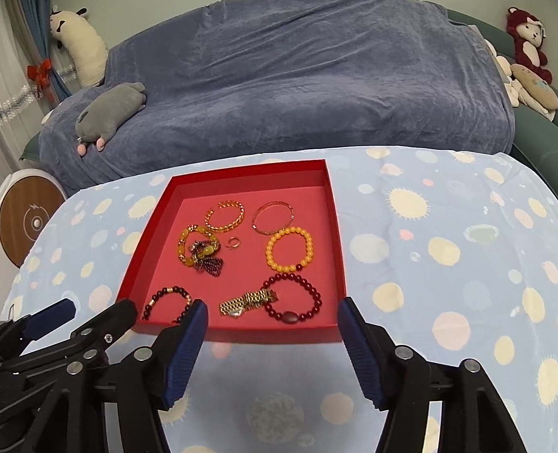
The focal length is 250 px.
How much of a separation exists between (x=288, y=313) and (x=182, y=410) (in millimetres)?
148

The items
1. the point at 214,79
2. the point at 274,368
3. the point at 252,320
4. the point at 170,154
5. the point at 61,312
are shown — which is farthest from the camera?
the point at 214,79

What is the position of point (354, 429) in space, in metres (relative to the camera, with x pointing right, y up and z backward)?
(0.067, -0.172, -0.156)

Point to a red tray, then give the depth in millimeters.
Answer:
[337, 249], 251 millimeters

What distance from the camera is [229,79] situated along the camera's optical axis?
1.030m

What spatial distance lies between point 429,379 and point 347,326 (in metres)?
0.048

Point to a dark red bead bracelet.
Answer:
(291, 301)

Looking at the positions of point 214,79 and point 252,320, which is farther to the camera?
point 214,79

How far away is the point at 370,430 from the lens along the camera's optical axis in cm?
15.2

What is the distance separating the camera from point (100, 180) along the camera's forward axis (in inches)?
35.73

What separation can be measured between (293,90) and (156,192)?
2.165 feet

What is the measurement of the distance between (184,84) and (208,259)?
3.857 feet

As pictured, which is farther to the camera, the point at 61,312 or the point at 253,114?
the point at 253,114

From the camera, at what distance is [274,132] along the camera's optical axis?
0.819m

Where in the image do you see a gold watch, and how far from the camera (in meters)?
[246,301], 0.249 meters

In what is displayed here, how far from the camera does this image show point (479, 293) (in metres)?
0.218

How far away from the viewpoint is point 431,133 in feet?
2.503

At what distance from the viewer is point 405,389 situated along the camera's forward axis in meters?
0.056

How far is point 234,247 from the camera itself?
0.316 meters

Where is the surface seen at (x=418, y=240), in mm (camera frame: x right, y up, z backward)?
(178, -15, -284)
